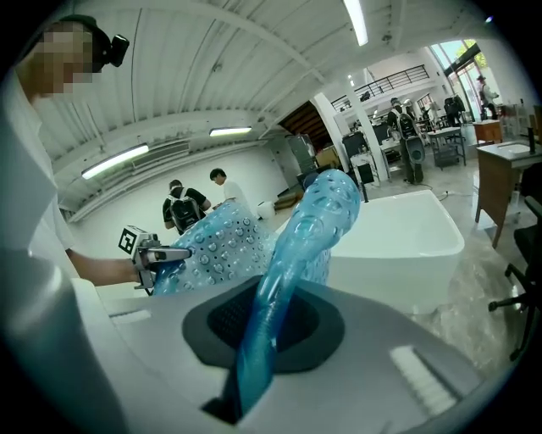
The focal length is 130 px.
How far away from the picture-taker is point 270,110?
3901 mm

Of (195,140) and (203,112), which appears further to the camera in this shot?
(195,140)

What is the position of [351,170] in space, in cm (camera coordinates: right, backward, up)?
(289.4, -392.0, 138.8)

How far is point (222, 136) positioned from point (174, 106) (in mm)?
2484

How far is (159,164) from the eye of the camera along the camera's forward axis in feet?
9.260

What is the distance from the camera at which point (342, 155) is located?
3865mm

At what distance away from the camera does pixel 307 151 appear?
14.644ft

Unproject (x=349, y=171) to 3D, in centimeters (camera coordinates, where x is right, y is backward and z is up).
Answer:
(282.8, -393.4, 135.6)

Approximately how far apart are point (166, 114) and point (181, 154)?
1432 mm

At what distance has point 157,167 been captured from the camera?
9.123 feet

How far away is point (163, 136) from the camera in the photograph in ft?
7.623

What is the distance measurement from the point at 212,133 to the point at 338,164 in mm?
3915

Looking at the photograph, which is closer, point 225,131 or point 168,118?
point 168,118

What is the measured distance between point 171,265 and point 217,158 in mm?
5158

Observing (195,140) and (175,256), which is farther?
(195,140)

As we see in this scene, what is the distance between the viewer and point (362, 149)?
295.7 cm

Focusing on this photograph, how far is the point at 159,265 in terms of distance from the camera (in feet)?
1.086
